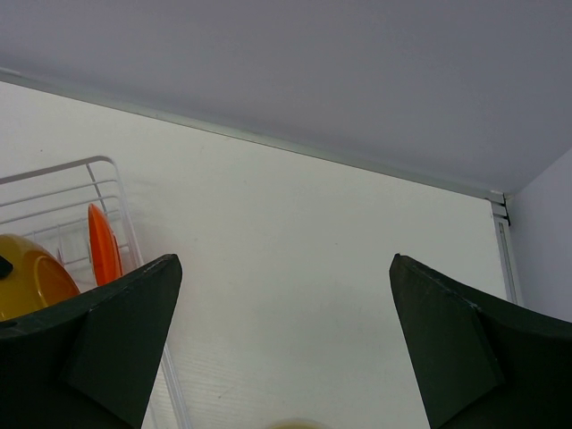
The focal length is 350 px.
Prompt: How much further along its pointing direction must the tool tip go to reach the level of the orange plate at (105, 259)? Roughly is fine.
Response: about 10 centimeters

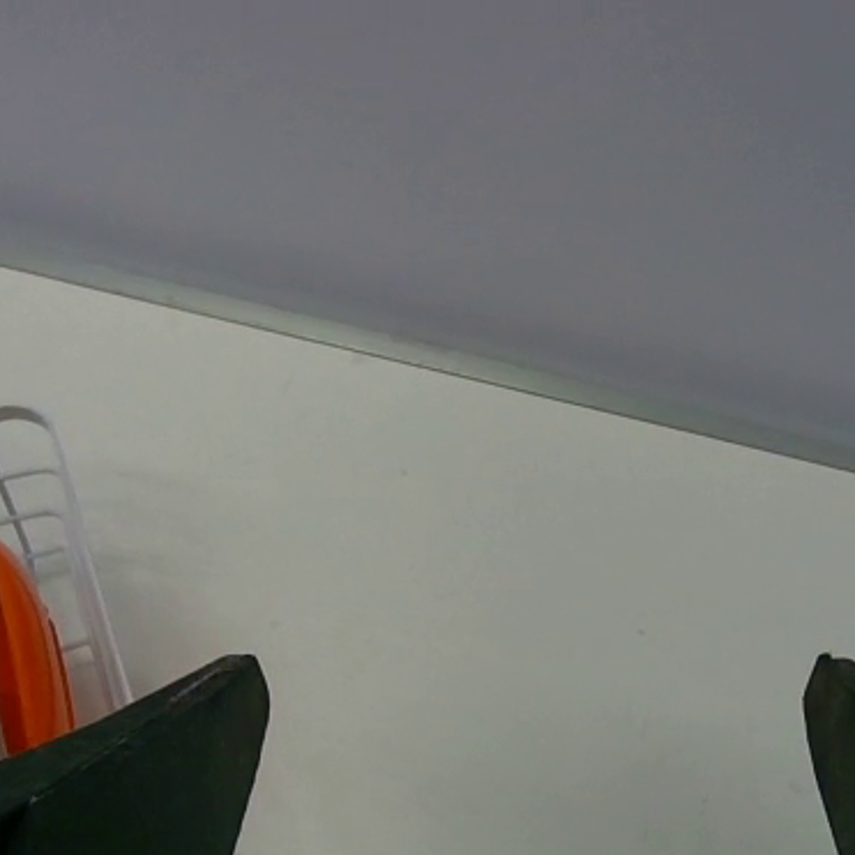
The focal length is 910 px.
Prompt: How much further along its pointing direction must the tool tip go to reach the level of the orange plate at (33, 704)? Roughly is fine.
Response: about 9 centimeters

